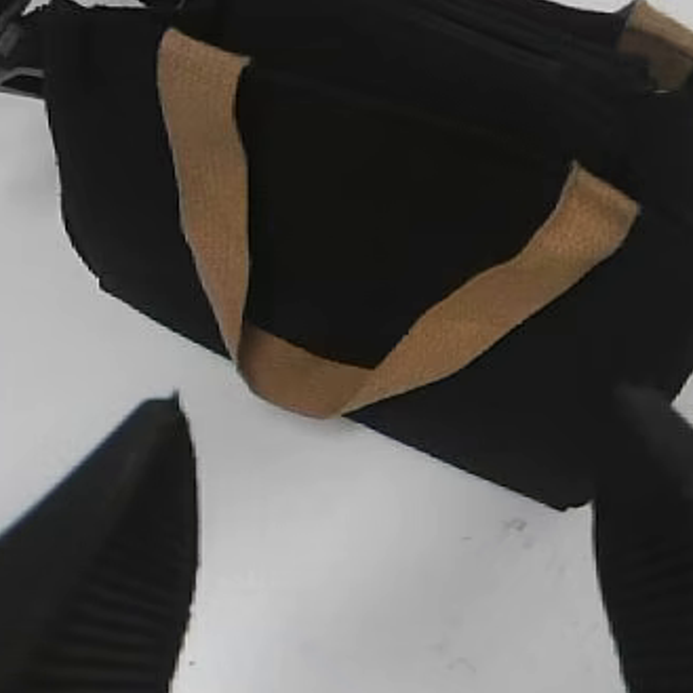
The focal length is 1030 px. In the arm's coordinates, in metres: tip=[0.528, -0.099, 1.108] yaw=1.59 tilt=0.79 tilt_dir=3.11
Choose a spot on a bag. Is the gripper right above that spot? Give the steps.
Bag: at (430, 218)
Spot straight below the gripper: (347, 603)
Gap right in the picture ≈ 0.022 m
Gap up in the picture ≈ 0.111 m
Picture right, in the arm's axes = (cos(yaw), sin(yaw)) = (cos(1.59), sin(1.59)) = (-0.019, 1.000)
Picture up, in the arm's axes = (-sin(yaw), cos(yaw)) = (-1.000, -0.019)
Move = gap right * picture right + gap up * picture up = 0.022 * (-0.019, 1.000) + 0.111 * (-1.000, -0.019) = (-0.111, 0.020) m
Goal = tip + move = (0.528, -0.099) + (-0.111, 0.020) = (0.417, -0.079) m
Distance to move = sqrt((-0.111)^2 + 0.020^2) = 0.113 m
Lined up (within 0.02 m)? 0.113 >= 0.02, so no
